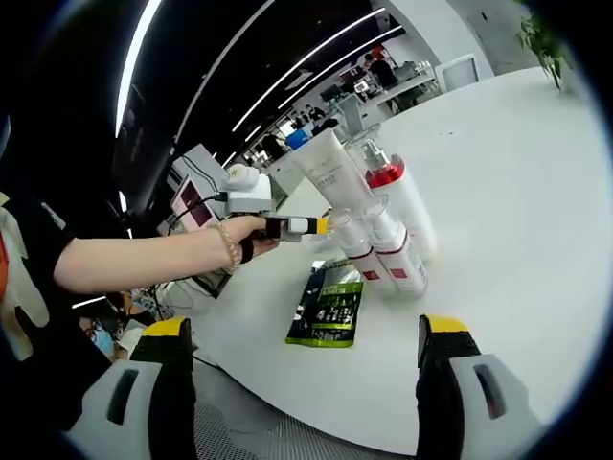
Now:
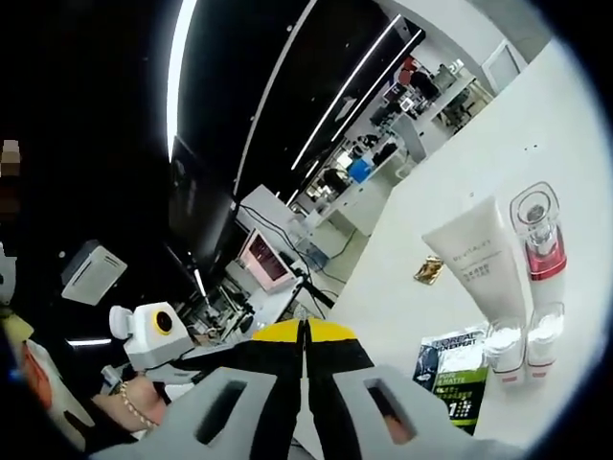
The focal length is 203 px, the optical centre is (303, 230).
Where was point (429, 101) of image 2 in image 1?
[384, 88]
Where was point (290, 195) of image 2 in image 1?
[227, 157]
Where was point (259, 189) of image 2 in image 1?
[197, 148]
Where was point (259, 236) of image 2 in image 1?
[190, 182]
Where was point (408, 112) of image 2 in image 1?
[359, 94]
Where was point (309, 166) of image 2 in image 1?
[251, 130]
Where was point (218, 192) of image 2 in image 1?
[161, 138]
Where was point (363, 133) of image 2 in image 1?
[311, 106]
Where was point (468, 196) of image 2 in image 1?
hidden
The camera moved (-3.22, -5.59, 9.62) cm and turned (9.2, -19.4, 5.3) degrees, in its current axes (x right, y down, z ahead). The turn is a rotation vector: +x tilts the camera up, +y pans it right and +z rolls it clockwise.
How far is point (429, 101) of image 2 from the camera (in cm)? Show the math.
In image 1: (384, 88)
Lens distortion: too large to triangulate
Depth ~ 276.2 cm
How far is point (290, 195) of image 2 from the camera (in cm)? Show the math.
In image 1: (227, 157)
Lens distortion: too large to triangulate
Depth ~ 551.3 cm
